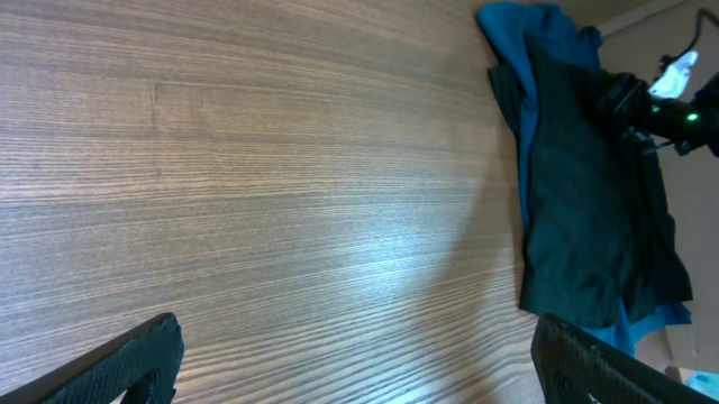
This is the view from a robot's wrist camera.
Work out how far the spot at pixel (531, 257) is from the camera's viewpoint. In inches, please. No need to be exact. 21
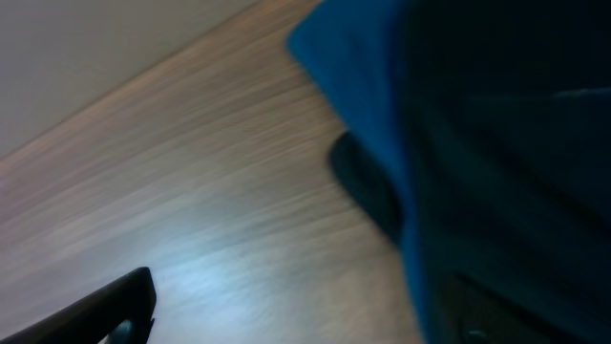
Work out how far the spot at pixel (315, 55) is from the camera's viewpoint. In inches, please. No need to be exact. 11
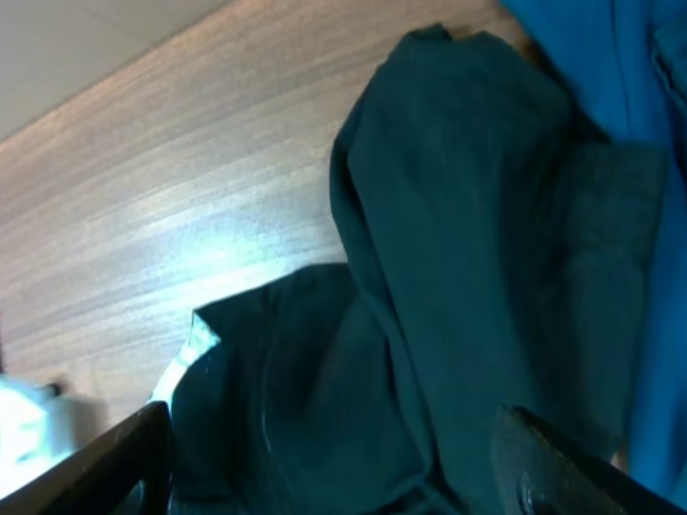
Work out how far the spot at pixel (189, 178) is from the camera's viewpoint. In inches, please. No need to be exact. 17
